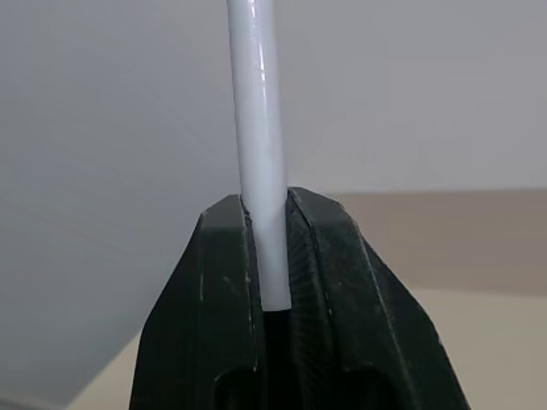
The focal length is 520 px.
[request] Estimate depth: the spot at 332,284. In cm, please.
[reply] approx. 6.8 cm
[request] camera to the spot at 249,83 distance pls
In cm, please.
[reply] approx. 9.2 cm
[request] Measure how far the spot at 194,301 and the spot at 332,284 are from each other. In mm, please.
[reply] approx. 18 mm
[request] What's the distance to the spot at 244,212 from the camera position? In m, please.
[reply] approx. 0.088 m
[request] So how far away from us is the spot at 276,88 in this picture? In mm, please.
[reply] approx. 94 mm
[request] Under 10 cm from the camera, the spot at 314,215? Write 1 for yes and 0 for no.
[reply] 1
